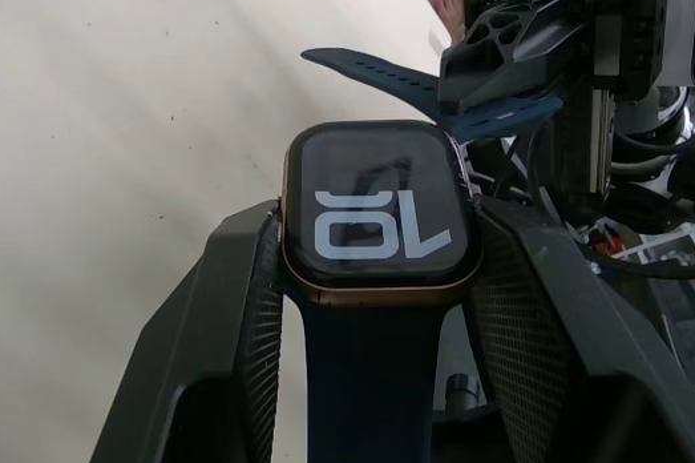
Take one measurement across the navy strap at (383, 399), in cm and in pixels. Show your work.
Real size ≈ 2.1 cm
Endpoints: (308, 394), (431, 403)
Size in the image = √((431 - 308)² + (403 - 394)²) = 123 px
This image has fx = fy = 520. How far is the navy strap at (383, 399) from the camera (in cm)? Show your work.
Depth = focal length · real size / size in the image = 520 · 2.1 / 123 = 8.9 cm
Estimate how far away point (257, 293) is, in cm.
7.1
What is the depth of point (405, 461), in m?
0.089
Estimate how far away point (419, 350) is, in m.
0.089
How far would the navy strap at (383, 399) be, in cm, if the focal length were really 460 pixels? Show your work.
Depth = focal length · real size / size in the image = 460 · 2.1 / 123 = 7.9 cm
